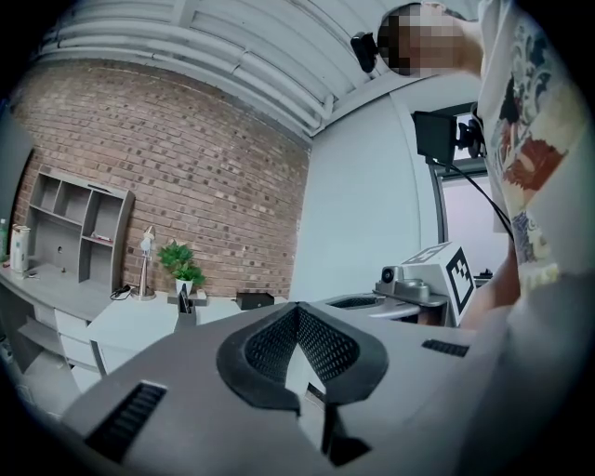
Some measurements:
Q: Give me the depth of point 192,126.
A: 78.6 centimeters
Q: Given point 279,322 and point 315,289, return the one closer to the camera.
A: Point 279,322
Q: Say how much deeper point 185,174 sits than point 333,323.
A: 72.6 centimeters
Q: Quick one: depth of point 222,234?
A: 97.8 centimeters
